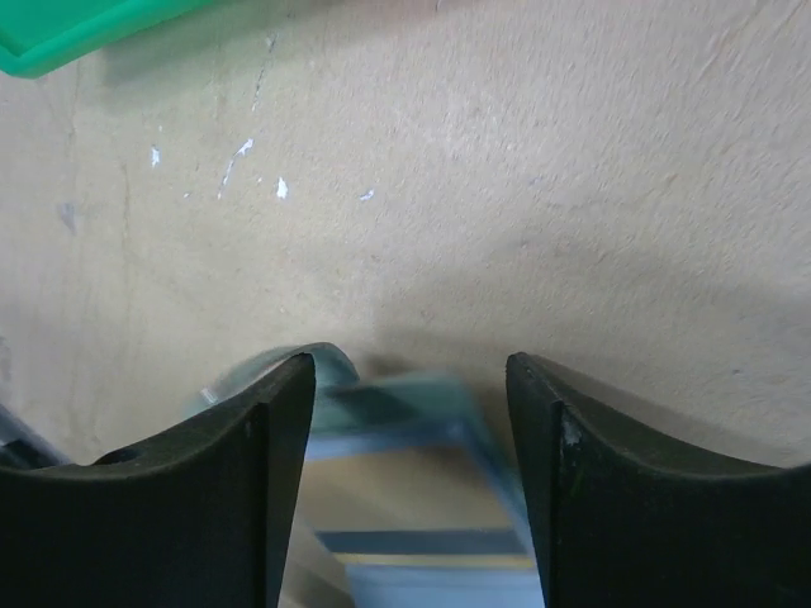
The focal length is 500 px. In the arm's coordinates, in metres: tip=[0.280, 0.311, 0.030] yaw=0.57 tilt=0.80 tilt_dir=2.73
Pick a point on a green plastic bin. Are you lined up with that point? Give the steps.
Green plastic bin: at (43, 32)
Going straight down, the gripper lands at: (438, 346)
Error right in the image ≈ -0.126 m
Error up in the image ≈ 0.102 m
Image right, in the arm's axes = (cos(yaw), sin(yaw)) = (cos(0.57), sin(0.57)) = (0.842, 0.540)
Image up, in the arm's axes = (-sin(yaw), cos(yaw)) = (-0.540, 0.842)
Move = error right × image right + error up × image up = -0.126 × (0.842, 0.540) + 0.102 × (-0.540, 0.842) = (-0.161, 0.018) m
New position = tip + move = (0.280, 0.311) + (-0.161, 0.018) = (0.119, 0.329) m
Distance to move = √((-0.161)² + 0.018²) = 0.162 m
Lined up (within 0.02 m)? 0.162 ≥ 0.02, so no
